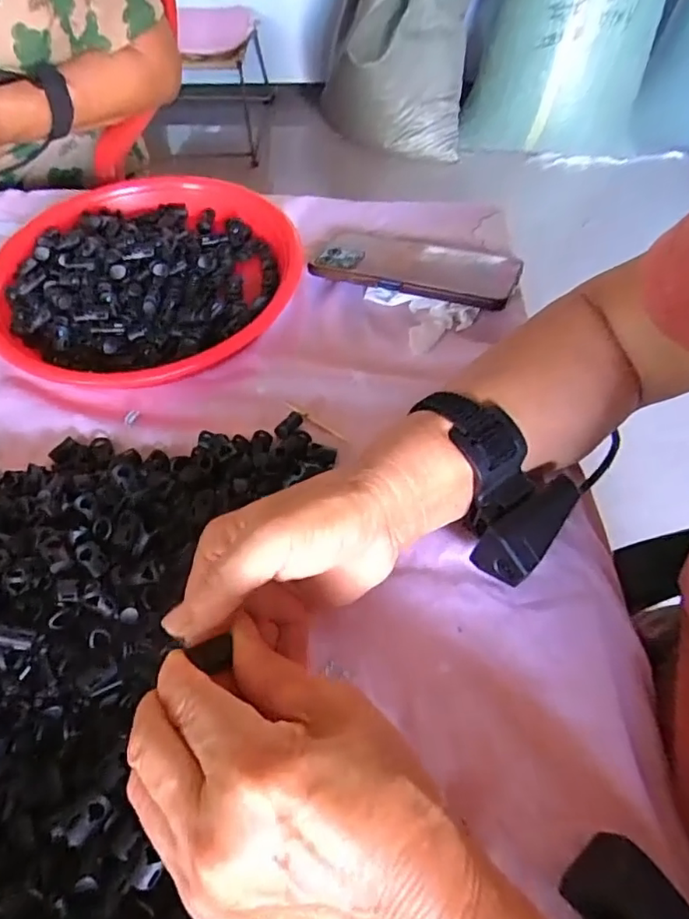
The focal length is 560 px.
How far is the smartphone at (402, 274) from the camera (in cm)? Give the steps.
Opposite edges: (314, 247), (517, 286)
True size across the line of sight ≈ 17.1 cm
Size in pixels = √((517 - 314)² + (286 - 247)²) = 207 px
Depth = focal length × true size / size in pixels = 560 × 17.1 / 207 = 46.3 cm
